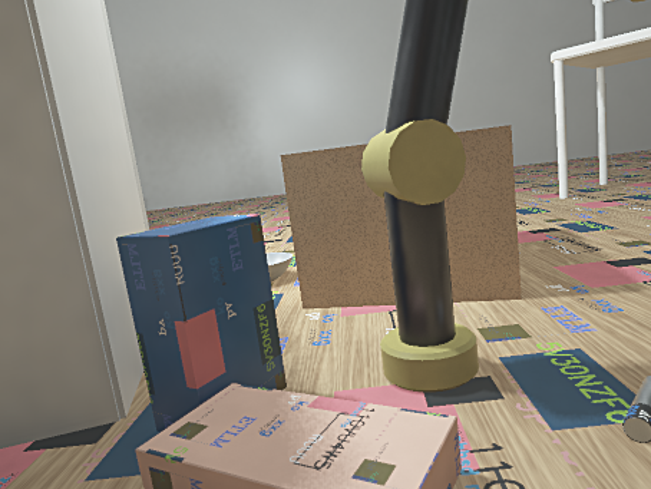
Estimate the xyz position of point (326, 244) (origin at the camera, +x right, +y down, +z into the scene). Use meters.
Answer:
(0.002, 0.000, 0.657)

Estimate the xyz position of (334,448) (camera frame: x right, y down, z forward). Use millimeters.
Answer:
(6, 119, 276)

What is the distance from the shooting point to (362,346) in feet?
1.701

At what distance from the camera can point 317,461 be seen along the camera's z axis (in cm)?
26.6

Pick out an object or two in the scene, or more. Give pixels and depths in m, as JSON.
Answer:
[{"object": "box", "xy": [311, 475], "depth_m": 0.254}, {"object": "battery", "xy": [647, 409], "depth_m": 0.298}]

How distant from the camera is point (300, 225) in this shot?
662mm

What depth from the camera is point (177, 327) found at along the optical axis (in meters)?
0.356

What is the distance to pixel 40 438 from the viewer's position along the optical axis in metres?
0.417

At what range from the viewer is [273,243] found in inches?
53.60

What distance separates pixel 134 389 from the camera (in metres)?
0.480

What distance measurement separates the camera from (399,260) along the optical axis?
0.402 m

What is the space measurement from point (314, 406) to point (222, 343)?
97 mm

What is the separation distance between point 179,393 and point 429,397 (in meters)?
0.199
